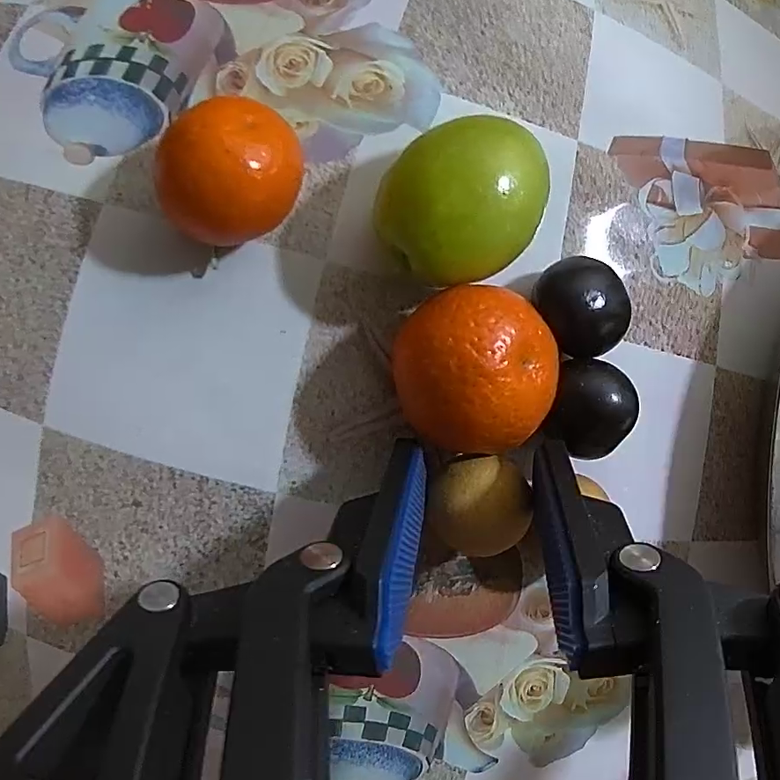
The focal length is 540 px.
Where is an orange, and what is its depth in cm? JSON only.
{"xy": [475, 368], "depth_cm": 11.3}
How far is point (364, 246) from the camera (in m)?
0.144
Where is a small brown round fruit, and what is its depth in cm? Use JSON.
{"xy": [478, 506], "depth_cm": 11.8}
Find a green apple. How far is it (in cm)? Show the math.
Location: (460, 197)
Edges: (411, 142), (522, 253)
Size in pixels = sqrt((522 - 411)^2 + (253 - 142)^2) = 157 px
True size: about 3.7 cm
Distance = focal length * true size / size in pixels = 540 * 3.7 / 157 = 12.7 cm
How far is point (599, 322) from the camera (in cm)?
13.9
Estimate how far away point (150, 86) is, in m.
0.129
